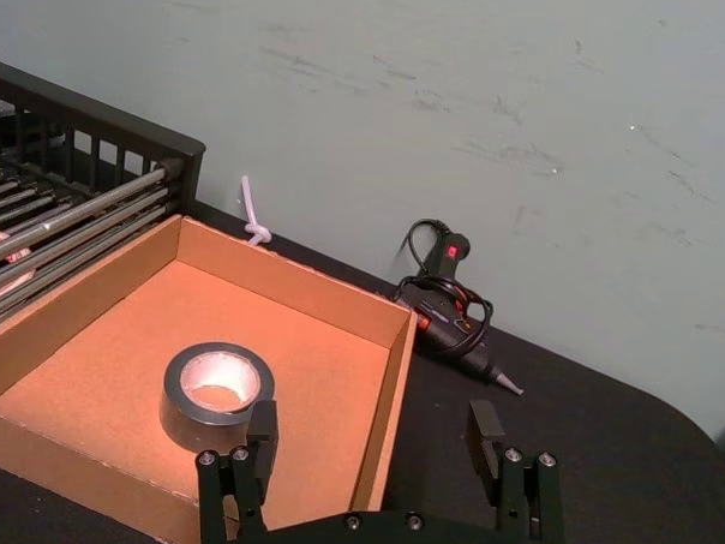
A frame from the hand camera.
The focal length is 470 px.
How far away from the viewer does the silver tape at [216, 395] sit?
27.6 centimetres
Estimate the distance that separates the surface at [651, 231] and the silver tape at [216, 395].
35.9 centimetres
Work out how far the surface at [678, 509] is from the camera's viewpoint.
32.4 centimetres
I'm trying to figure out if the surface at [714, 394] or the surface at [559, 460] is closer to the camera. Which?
the surface at [559, 460]
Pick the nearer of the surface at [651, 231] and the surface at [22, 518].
the surface at [22, 518]
